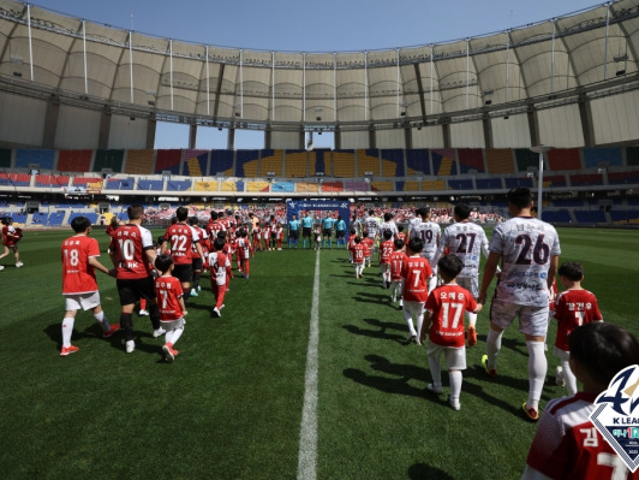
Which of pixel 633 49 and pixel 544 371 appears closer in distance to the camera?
pixel 544 371

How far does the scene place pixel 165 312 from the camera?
15.1 ft

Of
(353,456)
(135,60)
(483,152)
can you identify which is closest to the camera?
(353,456)

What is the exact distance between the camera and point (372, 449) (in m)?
2.89

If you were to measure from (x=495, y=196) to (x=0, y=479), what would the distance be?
2147 inches

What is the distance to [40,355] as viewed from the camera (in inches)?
194

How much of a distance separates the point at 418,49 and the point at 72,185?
4915 centimetres

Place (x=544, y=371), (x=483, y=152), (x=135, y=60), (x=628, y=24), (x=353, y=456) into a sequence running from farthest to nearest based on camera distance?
(x=483, y=152)
(x=135, y=60)
(x=628, y=24)
(x=544, y=371)
(x=353, y=456)

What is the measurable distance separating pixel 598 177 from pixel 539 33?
19.8 m

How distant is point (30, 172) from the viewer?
42828 millimetres

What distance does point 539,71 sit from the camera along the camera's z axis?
38.5 metres

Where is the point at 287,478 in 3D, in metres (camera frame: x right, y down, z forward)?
(-0.25, 1.88, 2.57)

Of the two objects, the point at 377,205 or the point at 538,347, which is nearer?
the point at 538,347

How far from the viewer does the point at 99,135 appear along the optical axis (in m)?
46.6

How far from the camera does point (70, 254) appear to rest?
498 centimetres

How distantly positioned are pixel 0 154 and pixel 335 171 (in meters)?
44.7

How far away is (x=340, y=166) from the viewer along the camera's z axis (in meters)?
52.5

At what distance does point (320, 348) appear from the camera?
5.09 metres

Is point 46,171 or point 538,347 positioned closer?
point 538,347

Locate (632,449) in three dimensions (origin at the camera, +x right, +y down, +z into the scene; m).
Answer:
(0.97, 0.65, 1.00)

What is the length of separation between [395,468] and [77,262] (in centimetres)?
517

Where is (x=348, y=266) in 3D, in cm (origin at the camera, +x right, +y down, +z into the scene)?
(118, 105, 1298)

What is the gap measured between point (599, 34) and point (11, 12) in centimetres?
5981
